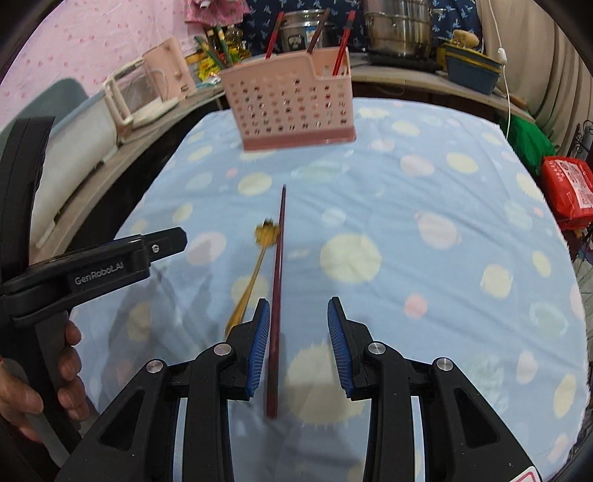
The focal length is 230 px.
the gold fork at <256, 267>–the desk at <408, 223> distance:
15 cm
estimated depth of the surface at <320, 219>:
23 cm
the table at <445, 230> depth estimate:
19 cm
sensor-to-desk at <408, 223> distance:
21 cm
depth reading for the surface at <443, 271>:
17 cm
